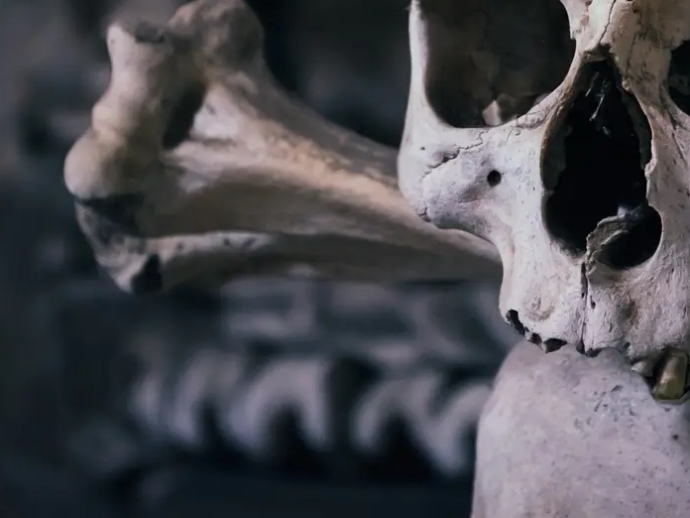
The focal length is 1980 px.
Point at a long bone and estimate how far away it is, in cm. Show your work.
Location: (241, 171)
Opposite edges: (96, 106), (492, 278)
Size in pixels = √((492 - 96)² + (278 - 106)²) = 432 px
True size ≈ 10.2 cm
Distance from the camera = focal length · true size / size in pixels = 1980 · 10.2 / 432 = 46.8 cm
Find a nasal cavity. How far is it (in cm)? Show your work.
Location: (600, 174)
Opposite edges: (593, 62), (608, 265)
Size in pixels = √((608 - 593)² + (265 - 62)²) = 204 px
True size ≈ 3.9 cm
Distance from the camera = focal length · true size / size in pixels = 1980 · 3.9 / 204 = 37.9 cm
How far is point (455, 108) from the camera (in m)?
0.418
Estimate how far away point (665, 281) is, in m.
0.373
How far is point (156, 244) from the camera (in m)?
0.485
